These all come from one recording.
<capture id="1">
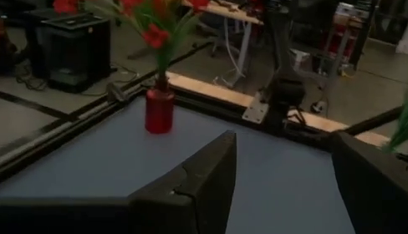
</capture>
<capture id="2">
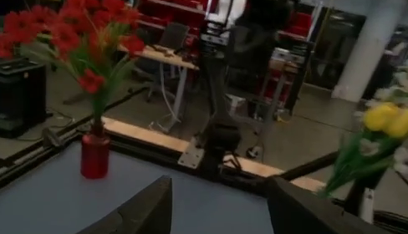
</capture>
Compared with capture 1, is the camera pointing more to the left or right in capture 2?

right

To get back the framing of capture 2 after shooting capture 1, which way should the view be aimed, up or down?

up

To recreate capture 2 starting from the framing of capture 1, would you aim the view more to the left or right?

right

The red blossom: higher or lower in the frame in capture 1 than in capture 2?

higher

